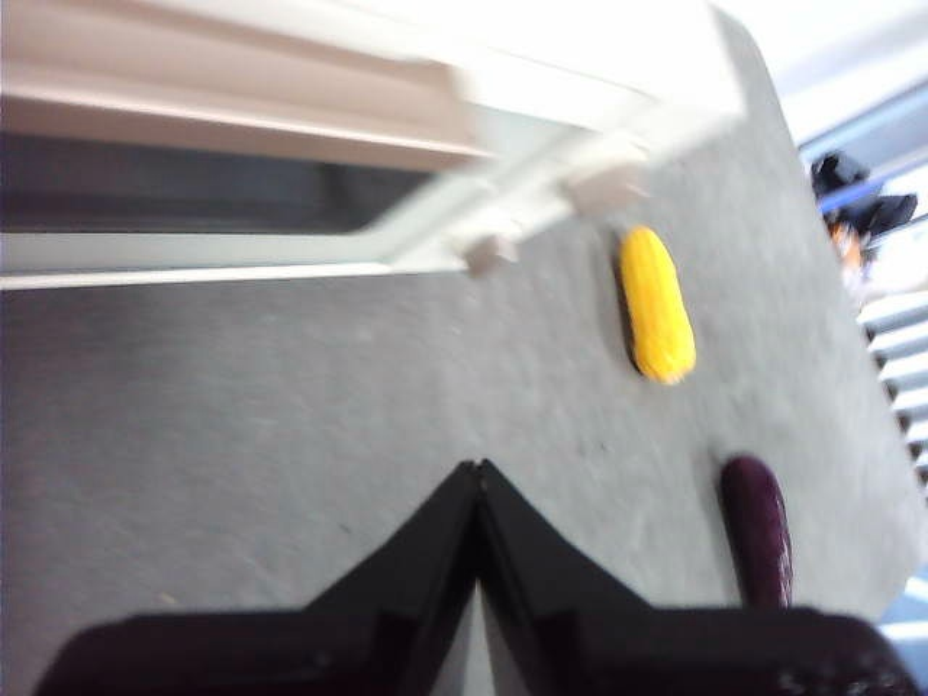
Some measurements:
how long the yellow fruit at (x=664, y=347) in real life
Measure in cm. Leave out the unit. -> 13.0
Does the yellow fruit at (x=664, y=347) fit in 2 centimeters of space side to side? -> No.
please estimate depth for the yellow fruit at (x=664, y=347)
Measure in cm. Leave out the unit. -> 49.9
